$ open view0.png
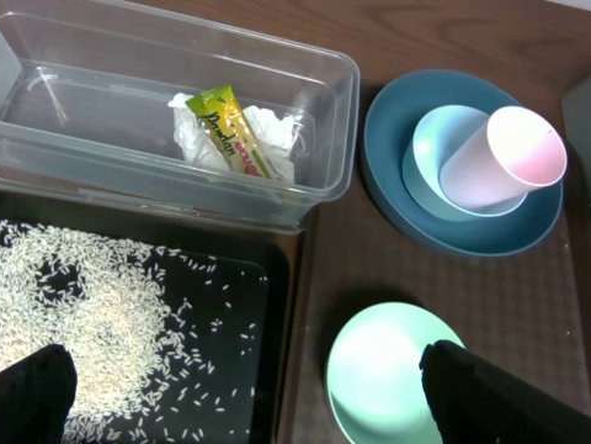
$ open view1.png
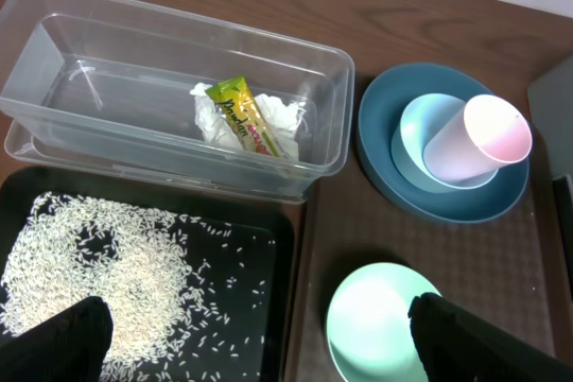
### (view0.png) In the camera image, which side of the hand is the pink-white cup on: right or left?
right

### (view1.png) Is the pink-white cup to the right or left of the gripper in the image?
right

